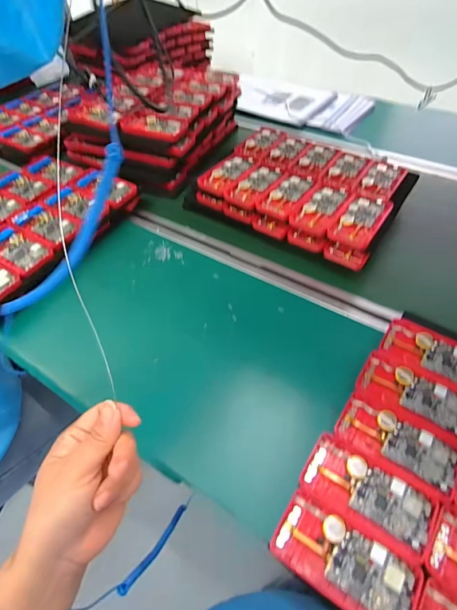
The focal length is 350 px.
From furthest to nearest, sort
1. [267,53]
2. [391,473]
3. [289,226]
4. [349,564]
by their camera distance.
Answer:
[267,53]
[289,226]
[391,473]
[349,564]

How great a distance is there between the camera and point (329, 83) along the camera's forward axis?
2062 millimetres

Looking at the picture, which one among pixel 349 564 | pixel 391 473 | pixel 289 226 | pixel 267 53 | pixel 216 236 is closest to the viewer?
pixel 349 564

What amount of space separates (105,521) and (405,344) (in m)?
0.386

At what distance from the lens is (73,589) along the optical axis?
0.263m

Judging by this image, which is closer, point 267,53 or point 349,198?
point 349,198

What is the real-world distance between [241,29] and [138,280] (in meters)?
2.086

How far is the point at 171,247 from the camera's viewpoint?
2.021 ft

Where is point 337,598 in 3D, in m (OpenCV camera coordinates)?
(0.092, 0.248, 0.304)

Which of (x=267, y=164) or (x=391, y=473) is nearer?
(x=391, y=473)

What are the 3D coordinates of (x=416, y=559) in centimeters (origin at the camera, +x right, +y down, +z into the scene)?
(16.4, 22.3, 31.6)

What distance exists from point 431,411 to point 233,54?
2.342 meters

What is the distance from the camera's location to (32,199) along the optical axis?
0.646 meters

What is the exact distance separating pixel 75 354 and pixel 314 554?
1.381 feet

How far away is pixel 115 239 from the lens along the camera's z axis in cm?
62.7

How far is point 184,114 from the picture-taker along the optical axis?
2.350 feet

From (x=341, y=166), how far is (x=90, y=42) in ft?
2.663

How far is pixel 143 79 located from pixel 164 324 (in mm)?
636

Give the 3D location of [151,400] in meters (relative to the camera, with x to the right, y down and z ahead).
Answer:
(-0.126, 0.155, 0.582)

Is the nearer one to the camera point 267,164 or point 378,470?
point 378,470

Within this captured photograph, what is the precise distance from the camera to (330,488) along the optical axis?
0.356m

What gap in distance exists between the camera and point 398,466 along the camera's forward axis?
1.199 ft

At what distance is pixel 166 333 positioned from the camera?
0.579m
